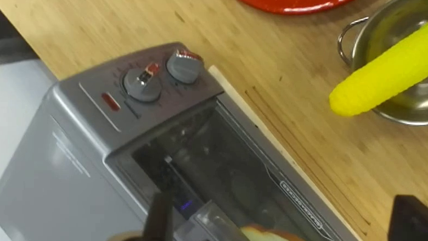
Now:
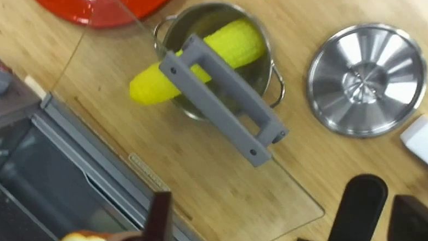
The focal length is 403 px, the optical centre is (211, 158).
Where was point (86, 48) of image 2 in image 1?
[271, 36]
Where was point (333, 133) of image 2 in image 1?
out of view
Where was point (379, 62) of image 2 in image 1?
out of view
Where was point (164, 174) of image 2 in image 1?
[343, 174]
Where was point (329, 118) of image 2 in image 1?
out of view
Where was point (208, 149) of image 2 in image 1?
[400, 150]
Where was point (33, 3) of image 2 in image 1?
out of view
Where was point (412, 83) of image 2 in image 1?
out of view
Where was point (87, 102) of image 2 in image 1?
[264, 93]
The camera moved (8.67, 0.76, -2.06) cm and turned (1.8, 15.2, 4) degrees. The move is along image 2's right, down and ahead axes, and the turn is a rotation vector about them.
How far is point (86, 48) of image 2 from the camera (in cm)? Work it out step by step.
Same point in image 1: (271, 36)
Lens distortion: small
Without the rotation = (271, 36) rotated by (-1.8, -15.2, -4) degrees = (155, 50)
Parallax in x = 155 - 86 = 69 px
Pixels from centre = 155 - 211 = -56 px
Depth = (focal length × move right - pixels from centre × move ahead) / parallax = (403 × 8.67 - (-56) × (-2.06)) / 69 = (3494.01 - 115.36) / 69 = 3378.65 / 69 = 49.0 cm
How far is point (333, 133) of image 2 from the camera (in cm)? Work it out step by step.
Same point in image 1: out of view, so can't triangulate
Depth by eye ≈ 45.9 cm
